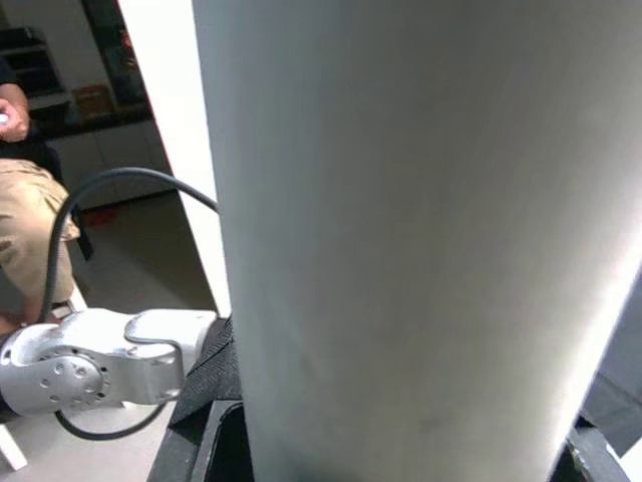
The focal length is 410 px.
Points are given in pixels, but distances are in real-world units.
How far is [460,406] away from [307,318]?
22mm

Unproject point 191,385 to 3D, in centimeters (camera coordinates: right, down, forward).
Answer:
(-2.4, 2.8, 7.7)

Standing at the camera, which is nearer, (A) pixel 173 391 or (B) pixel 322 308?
(B) pixel 322 308

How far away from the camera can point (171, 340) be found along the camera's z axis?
254mm

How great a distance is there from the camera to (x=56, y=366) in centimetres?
25.6

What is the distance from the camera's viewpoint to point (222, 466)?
0.063 metres

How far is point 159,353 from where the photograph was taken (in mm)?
250

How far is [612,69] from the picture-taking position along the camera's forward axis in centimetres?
3.8

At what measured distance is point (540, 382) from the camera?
0.166 feet

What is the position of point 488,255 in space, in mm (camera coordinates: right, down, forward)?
(18, 2, 43)

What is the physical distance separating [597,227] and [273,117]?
0.119 feet

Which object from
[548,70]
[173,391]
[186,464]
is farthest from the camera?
[173,391]

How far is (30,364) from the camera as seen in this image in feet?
0.845

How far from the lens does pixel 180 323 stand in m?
0.261

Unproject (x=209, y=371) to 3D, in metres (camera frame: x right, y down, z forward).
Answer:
(-0.021, 0.026, 0.078)

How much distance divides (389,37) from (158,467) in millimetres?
68

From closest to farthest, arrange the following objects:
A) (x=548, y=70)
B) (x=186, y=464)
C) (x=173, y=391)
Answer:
(x=548, y=70) < (x=186, y=464) < (x=173, y=391)

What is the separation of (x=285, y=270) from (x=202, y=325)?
224mm

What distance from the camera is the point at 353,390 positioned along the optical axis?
0.172ft

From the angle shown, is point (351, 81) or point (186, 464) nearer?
point (351, 81)

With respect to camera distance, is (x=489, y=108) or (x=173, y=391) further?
(x=173, y=391)

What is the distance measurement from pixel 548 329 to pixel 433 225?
0.77 inches
